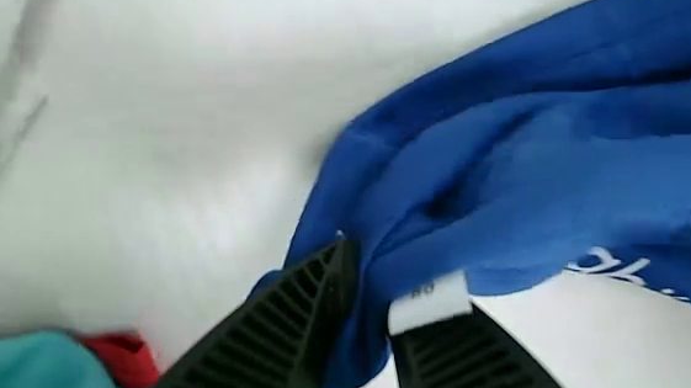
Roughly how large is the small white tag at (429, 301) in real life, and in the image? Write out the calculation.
True size ≈ 1.6 cm
Opposite edges: (388, 314), (467, 291)
Size in the image = √((467 - 388)² + (314 - 291)²) = 82 px
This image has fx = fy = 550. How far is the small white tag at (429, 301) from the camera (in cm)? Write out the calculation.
Depth = focal length · true size / size in the image = 550 · 1.6 / 82 = 10.7 cm
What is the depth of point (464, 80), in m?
0.16
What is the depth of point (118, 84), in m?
0.17
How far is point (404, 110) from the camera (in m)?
0.16
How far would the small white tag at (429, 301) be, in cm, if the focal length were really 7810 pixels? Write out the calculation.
Depth = focal length · true size / size in the image = 7810 · 1.6 / 82 = 152.4 cm
